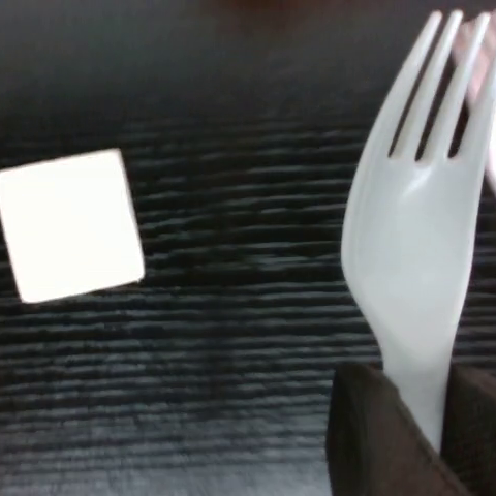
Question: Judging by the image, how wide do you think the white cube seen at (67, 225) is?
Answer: 3.7 cm

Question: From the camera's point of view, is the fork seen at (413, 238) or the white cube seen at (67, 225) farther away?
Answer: The white cube

